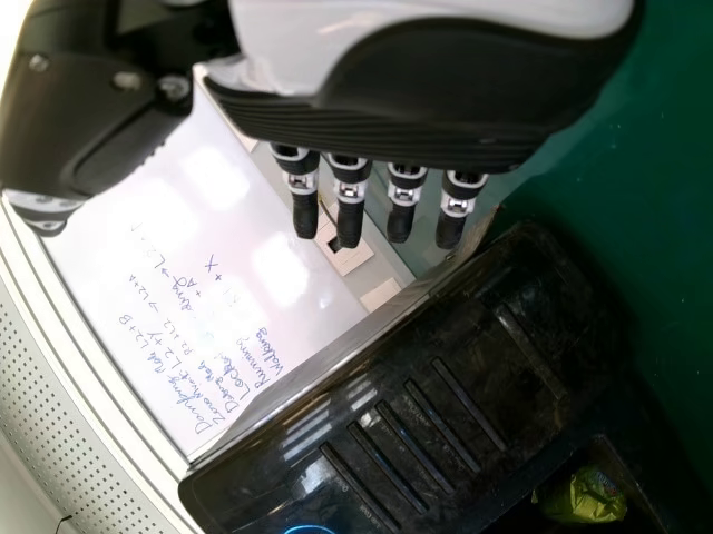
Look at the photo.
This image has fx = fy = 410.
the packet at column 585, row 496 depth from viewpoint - 259 mm
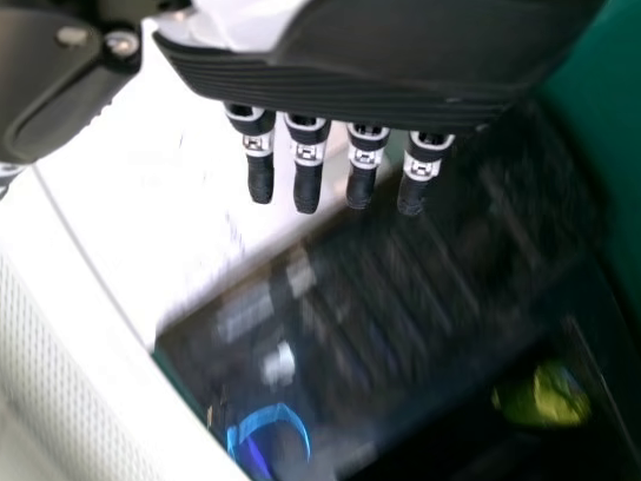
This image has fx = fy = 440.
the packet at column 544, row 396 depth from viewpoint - 298 mm
